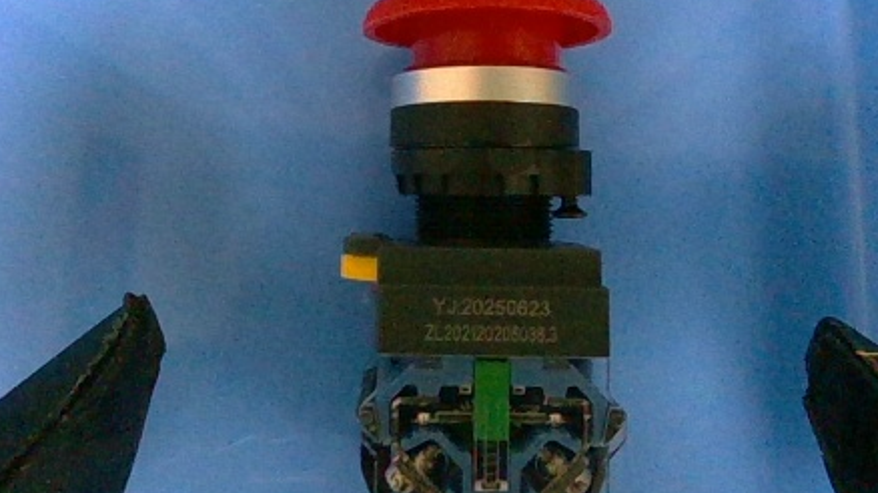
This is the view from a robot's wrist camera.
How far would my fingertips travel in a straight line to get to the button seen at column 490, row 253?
Approximately 9 mm.
